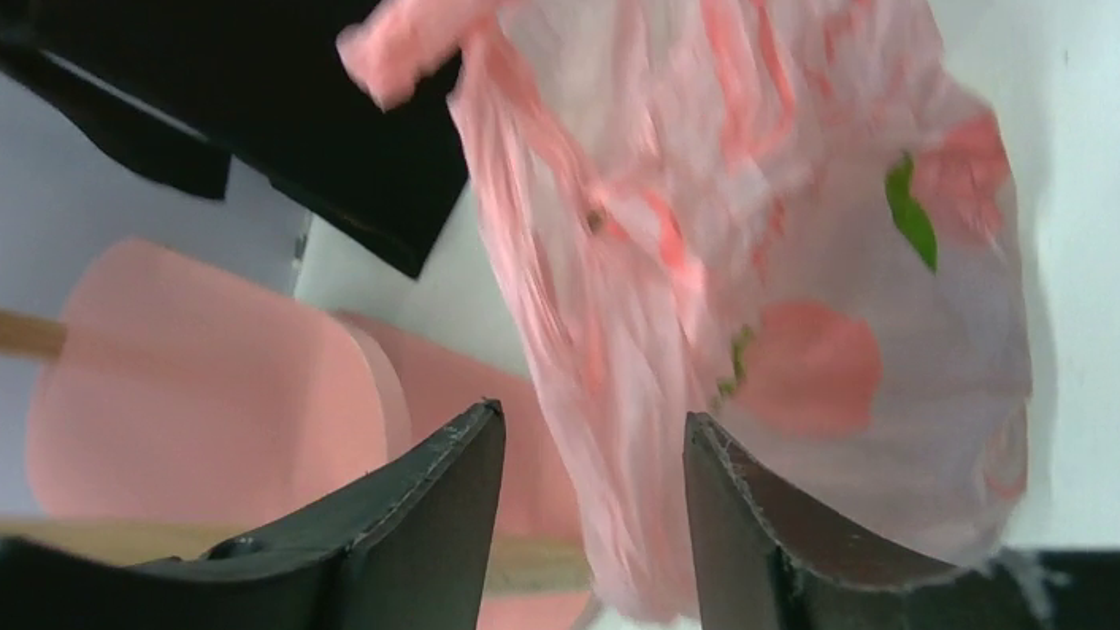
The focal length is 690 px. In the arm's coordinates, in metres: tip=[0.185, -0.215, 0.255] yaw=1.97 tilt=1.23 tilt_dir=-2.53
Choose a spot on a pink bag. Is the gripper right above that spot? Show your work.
Pink bag: pixel (741, 165)
Spot straight below the gripper: (857, 497)
Gap right in the image ≈ 0.018 m (measured parallel to the ground, though from here the point appears left of the landing spot)
Gap up in the image ≈ 0.086 m
Image right, in the arm's axes = (cos(yaw), sin(yaw)) = (cos(1.97), sin(1.97)) = (-0.389, 0.921)
Image up, in the arm's axes = (-sin(yaw), cos(yaw)) = (-0.921, -0.389)
Move = gap right * image right + gap up * image up = 0.018 * (-0.389, 0.921) + 0.086 * (-0.921, -0.389) = (-0.086, -0.017) m
Goal = tip + move = (0.185, -0.215) + (-0.086, -0.017) = (0.099, -0.232) m
Distance to move = sqrt((-0.086)^2 + (-0.017)^2) = 0.088 m
Lined up (within 0.02 m)? 0.088 >= 0.02, so no
